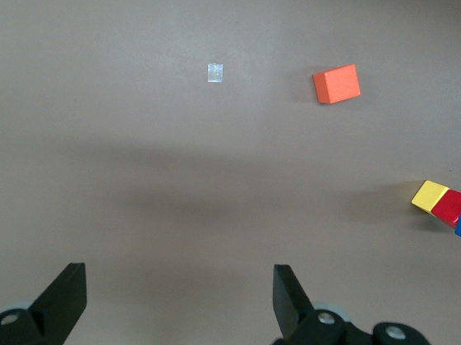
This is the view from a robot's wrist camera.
A grasp on the orange cube requires a jaw opening of about 64 mm.
Along the camera's viewing axis, the orange cube is 490 mm out.
